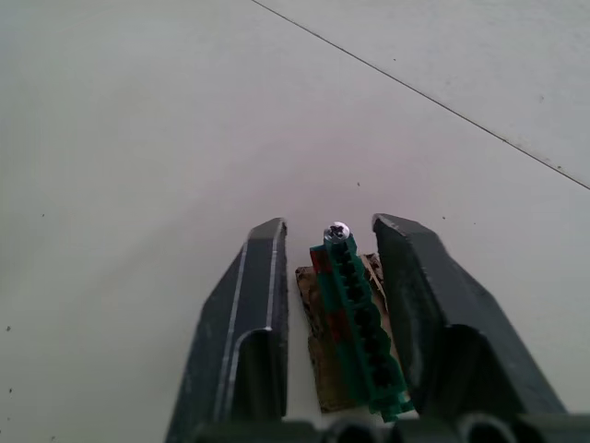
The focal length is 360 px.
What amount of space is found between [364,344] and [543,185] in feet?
0.309

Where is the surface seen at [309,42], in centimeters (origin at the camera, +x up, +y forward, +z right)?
(8.6, 17.7, 0.7)

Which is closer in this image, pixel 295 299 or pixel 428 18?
pixel 295 299

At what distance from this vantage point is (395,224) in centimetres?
8.9

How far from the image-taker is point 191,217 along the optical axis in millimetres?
124

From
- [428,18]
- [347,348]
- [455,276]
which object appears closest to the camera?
[455,276]

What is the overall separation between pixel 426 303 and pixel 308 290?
0.049 meters

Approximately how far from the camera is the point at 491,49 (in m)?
0.172

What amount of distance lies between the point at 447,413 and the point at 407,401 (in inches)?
0.74

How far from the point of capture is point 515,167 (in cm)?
13.5

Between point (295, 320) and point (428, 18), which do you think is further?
point (428, 18)

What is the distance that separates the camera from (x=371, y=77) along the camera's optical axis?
0.535ft

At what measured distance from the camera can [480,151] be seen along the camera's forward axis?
0.139 metres

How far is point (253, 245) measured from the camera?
0.080 metres

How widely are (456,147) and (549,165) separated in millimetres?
34

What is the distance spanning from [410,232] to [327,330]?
1.50 inches

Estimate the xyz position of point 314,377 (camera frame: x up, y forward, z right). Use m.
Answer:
(-0.043, 0.097, 0.005)

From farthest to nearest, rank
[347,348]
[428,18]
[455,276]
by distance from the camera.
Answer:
[428,18] → [347,348] → [455,276]

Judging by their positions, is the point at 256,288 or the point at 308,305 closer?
the point at 256,288

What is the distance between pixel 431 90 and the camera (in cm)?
15.6

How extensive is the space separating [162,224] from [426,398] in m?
0.095

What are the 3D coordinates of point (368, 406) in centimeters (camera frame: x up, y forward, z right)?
(-4.7, 8.9, 1.8)

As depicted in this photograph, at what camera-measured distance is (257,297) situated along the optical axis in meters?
0.065
